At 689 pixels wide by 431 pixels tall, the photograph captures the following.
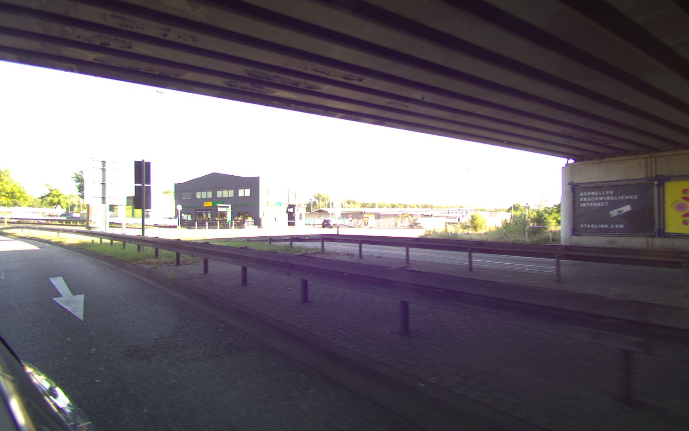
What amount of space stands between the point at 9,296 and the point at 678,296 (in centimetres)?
1215

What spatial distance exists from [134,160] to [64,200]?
57281 millimetres

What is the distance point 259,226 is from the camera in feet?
169

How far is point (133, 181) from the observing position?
44.7ft

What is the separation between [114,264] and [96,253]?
352 centimetres

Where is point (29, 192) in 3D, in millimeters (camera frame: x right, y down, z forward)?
(-38278, -2636, 44254)

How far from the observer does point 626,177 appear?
61.2 ft

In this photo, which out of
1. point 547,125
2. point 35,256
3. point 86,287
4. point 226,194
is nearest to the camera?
point 86,287

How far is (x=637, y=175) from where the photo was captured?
1830 cm

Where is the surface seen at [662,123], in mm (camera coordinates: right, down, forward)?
(12551, -3433, 13885)

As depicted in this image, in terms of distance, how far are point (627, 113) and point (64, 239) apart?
30.2 m

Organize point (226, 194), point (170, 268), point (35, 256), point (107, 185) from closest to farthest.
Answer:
1. point (170, 268)
2. point (35, 256)
3. point (107, 185)
4. point (226, 194)

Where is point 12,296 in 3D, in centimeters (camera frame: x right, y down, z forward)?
(-629, 154, 689)

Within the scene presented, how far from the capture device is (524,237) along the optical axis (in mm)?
22882

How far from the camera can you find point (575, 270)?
10.7m

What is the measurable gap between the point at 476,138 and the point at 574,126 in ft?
12.8

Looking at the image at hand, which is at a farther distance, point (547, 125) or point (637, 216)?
point (637, 216)

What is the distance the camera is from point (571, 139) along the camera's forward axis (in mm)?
16366

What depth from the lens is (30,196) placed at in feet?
146

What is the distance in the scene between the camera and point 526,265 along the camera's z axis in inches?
462

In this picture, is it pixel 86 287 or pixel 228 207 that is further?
pixel 228 207

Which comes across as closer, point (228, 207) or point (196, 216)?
point (228, 207)

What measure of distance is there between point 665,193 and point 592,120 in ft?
26.7
